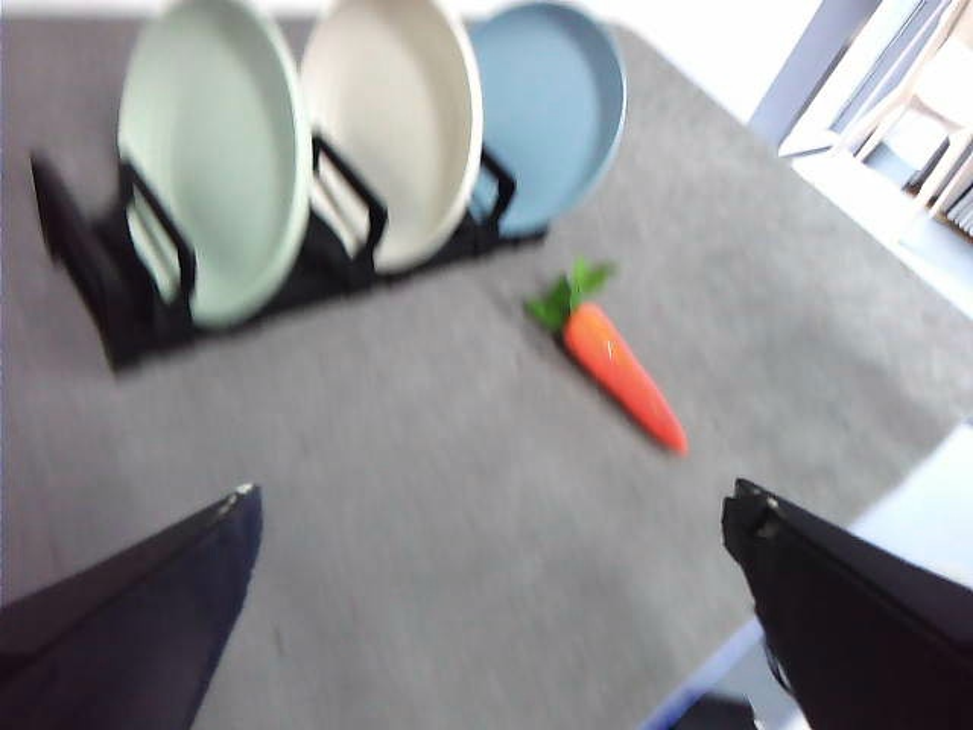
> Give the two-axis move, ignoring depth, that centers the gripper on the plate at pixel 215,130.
left by 0.195 meters, up by 0.057 meters
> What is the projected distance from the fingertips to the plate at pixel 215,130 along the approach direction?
0.390 meters
